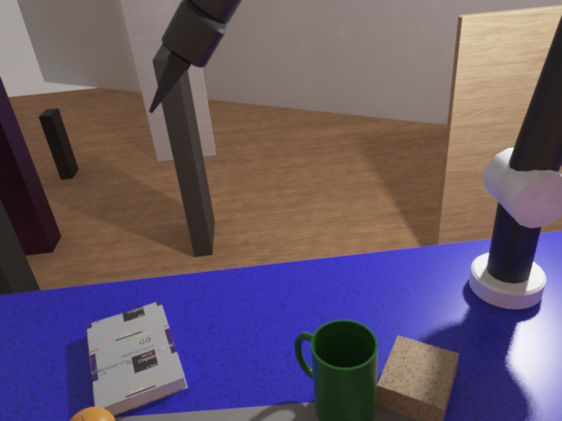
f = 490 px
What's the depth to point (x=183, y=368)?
694 millimeters from the camera.

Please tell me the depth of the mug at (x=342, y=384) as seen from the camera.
Maybe 540 millimeters.

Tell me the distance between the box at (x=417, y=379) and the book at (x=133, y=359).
About 387 millimeters, straight-line.

